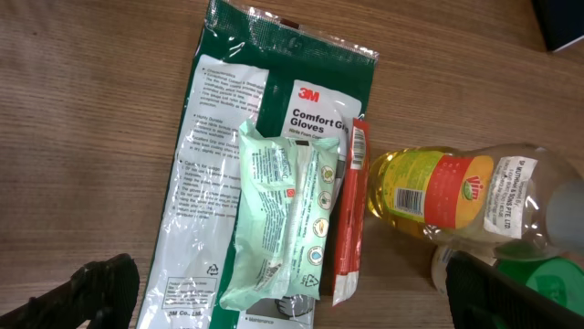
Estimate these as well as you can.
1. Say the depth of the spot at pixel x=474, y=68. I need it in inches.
It's 11.0 inches away.
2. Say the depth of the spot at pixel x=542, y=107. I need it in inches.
It's 11.8 inches away.
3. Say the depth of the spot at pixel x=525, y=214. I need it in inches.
It's 5.5 inches away.
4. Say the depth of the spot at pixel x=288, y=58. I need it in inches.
It's 8.8 inches away.
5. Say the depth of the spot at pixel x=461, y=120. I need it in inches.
It's 10.9 inches away.
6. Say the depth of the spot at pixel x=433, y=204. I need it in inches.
It's 6.8 inches away.
